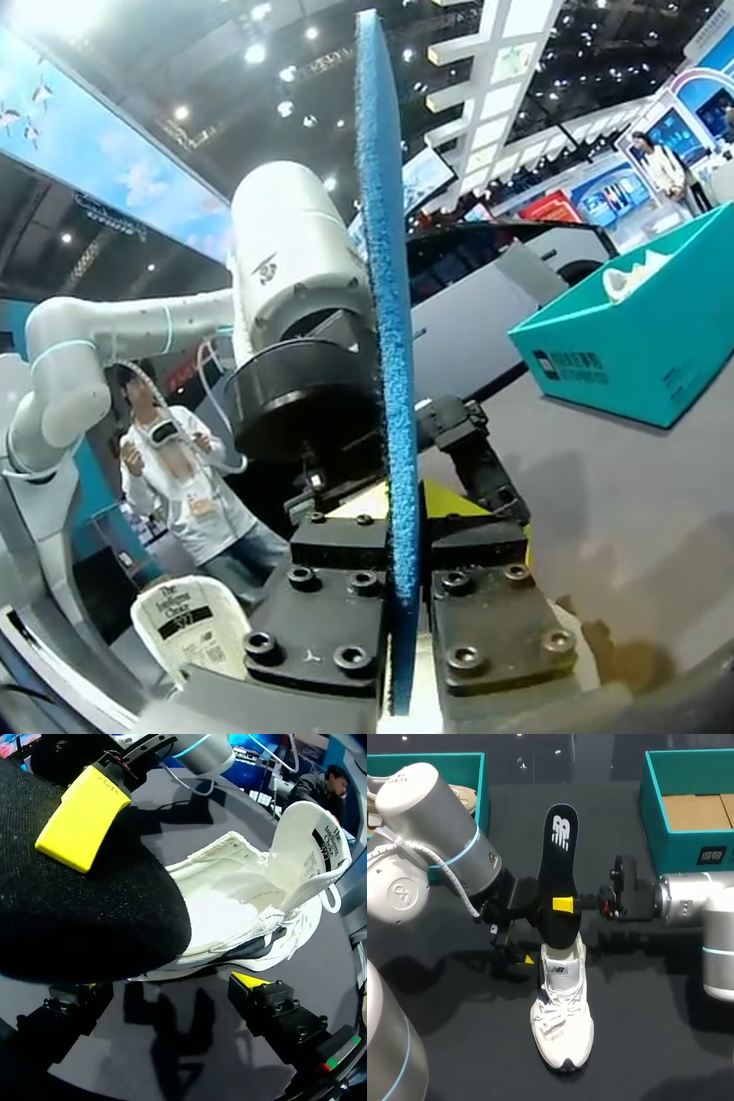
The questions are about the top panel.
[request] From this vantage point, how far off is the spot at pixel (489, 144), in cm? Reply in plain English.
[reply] From the lens, the spot at pixel (489, 144) is about 631.5 cm away.
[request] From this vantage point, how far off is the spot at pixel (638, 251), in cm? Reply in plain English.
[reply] From the lens, the spot at pixel (638, 251) is about 43.9 cm away.
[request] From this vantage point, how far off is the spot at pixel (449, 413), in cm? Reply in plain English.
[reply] From the lens, the spot at pixel (449, 413) is about 16.0 cm away.
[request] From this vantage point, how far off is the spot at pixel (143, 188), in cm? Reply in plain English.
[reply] From the lens, the spot at pixel (143, 188) is about 442.6 cm away.
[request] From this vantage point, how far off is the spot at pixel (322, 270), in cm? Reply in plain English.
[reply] From the lens, the spot at pixel (322, 270) is about 20.1 cm away.
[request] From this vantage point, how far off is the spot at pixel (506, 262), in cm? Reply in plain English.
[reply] From the lens, the spot at pixel (506, 262) is about 73.5 cm away.
